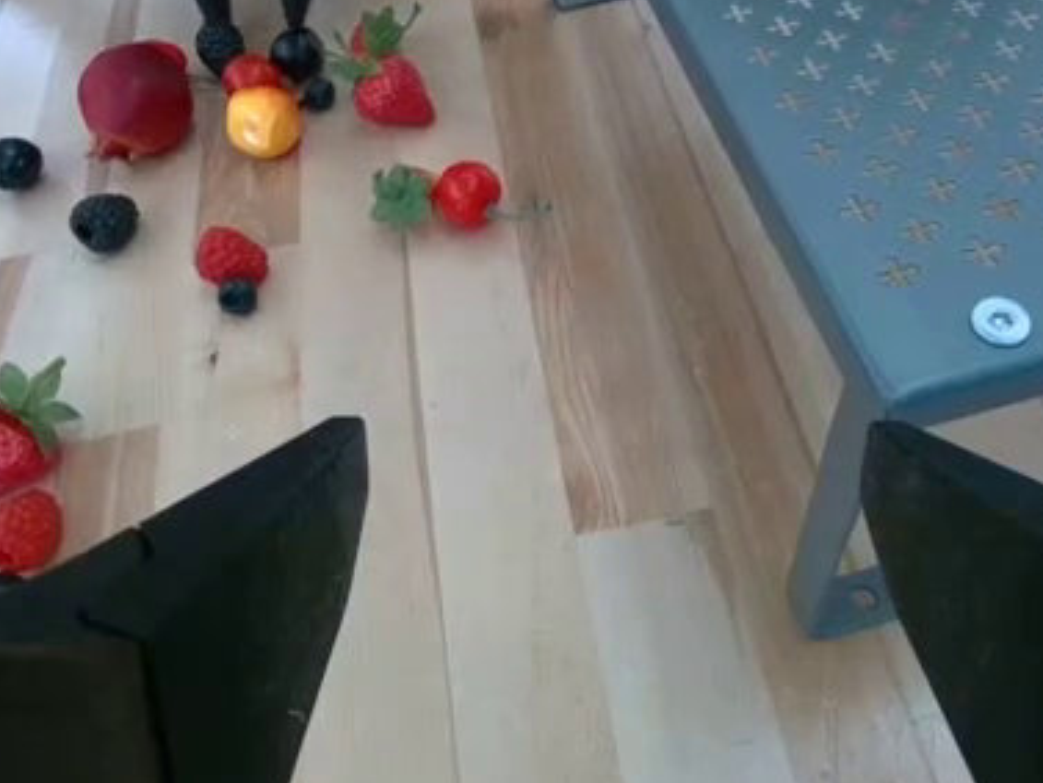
### A gripper sweeps horizontally across the image from the right edge to the left edge. Which does it pass first, the small orange round fruit near column 264, row 123 or the small red strawberry near column 17, row 538?
the small orange round fruit

### If a strip of tape covers one side edge of the picture far enough to hide the small orange round fruit near column 264, row 123 but not the small red strawberry near column 17, row 538, which edge is it on: right or left?
right

